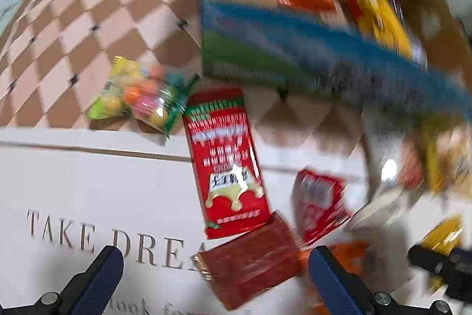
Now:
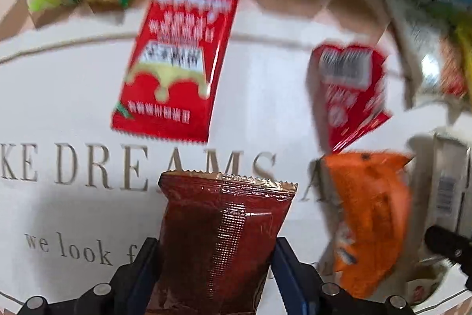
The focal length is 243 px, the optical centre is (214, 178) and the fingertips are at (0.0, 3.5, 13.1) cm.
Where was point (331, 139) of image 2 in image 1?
[305, 238]
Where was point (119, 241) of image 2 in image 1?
[158, 300]
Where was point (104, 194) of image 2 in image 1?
[150, 269]
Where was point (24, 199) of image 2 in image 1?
[80, 264]
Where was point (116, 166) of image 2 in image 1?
[160, 251]
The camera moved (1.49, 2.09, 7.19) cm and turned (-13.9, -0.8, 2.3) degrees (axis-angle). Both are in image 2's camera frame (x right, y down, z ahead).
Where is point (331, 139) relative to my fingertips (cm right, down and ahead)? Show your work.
Same point in image 1: (305, 238)
Lens distortion: too large to triangulate
Estimated depth ≈ 12.1 cm
Right of the camera ≈ 6.5 cm
Down from the camera ≈ -2.1 cm
From the fingertips = (right, down, depth) - fingertips = (6.5, -2.1, 12.1) - (0.0, 3.5, 13.1) = (6.5, -5.6, -1.0) cm
Is that point where the fingertips would close? no
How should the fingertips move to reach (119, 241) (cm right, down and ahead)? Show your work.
Same point in image 1: (158, 300)
Lens distortion: significant, but it mostly cancels in the depth
Corrected for the turn = (158, 300) rotated by (13.9, 0.8, -2.3) degrees = (170, 235)
Shift in x = 170 - 119 = 51 px
Pixels from centre = 170 - 214 = -44 px
Depth = (focal length * move right - pixels from centre * move ahead) / shift = (243 * 1.49 - (-44) * 7.19) / 51 = (362.07 - (-316.36)) / 51 = 678.43 / 51 = 13.3 cm
Right of the camera ≈ -5.7 cm
Down from the camera ≈ 3.8 cm
From the fingertips = (right, down, depth) - fingertips = (-5.7, 3.8, 13.3) - (0.0, 3.5, 13.1) = (-5.7, 0.3, 0.2) cm
Is that point where the fingertips would close? no
